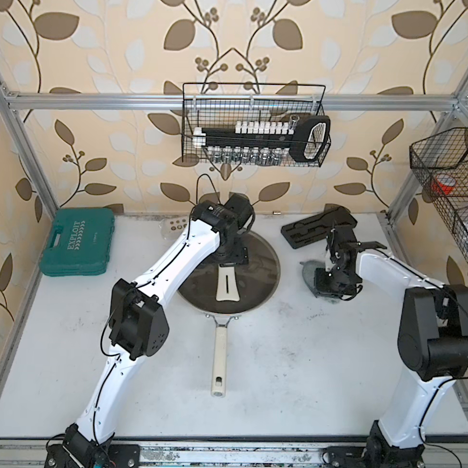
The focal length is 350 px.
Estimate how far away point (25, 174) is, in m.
1.09
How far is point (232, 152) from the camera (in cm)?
87.9
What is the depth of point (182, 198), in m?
1.21
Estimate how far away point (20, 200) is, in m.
1.06
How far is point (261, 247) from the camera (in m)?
1.04
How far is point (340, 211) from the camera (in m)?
1.22
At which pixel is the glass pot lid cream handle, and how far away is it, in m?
(222, 289), 0.870 m
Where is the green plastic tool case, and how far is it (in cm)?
(82, 239), 109.2 cm
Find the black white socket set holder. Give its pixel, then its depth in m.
(249, 143), 0.872 m
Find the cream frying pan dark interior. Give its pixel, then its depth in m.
(221, 315), 0.910 m
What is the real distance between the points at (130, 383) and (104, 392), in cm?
4.7
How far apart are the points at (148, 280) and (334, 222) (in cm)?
80.9
